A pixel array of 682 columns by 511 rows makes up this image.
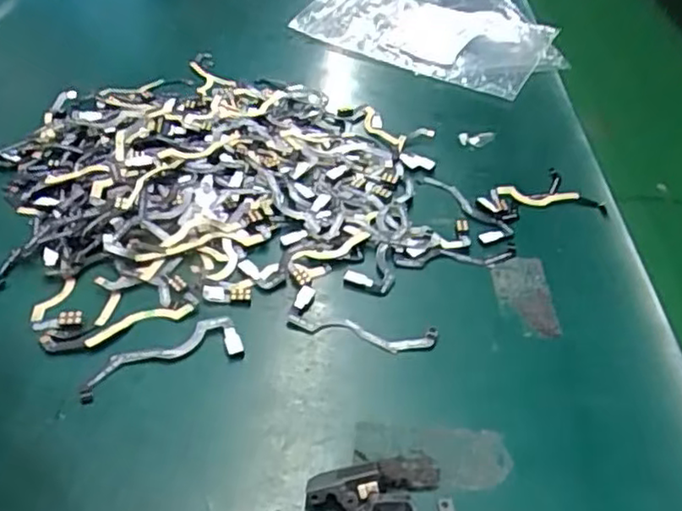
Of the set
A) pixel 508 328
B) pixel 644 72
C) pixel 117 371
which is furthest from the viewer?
pixel 644 72

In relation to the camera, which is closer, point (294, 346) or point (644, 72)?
point (294, 346)

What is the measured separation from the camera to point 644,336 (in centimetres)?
24.4

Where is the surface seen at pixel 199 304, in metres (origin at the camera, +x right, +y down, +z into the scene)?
(-0.051, 0.018, 0.244)

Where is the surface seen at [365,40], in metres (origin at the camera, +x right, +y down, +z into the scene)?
(0.015, -0.136, 0.421)

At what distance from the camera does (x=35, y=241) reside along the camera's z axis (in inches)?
10.18

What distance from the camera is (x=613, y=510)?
0.194m

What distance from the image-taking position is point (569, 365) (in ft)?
0.765

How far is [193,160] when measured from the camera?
29.5 centimetres

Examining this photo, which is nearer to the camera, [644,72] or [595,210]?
[595,210]

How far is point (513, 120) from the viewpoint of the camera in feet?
1.201

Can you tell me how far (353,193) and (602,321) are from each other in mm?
117

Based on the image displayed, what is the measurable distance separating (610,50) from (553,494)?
0.776m

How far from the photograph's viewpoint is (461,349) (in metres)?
0.238

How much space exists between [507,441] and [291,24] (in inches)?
12.26

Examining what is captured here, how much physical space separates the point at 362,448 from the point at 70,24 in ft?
2.810

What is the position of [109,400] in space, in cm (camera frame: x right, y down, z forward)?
(-7.3, 4.6, 21.2)

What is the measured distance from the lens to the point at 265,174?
0.296 meters

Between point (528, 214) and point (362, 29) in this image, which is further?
point (362, 29)

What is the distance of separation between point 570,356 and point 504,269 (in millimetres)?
49

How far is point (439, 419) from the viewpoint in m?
0.216

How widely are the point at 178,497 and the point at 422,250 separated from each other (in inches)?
5.35

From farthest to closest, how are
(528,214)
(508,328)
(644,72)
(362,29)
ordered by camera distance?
1. (644,72)
2. (362,29)
3. (528,214)
4. (508,328)
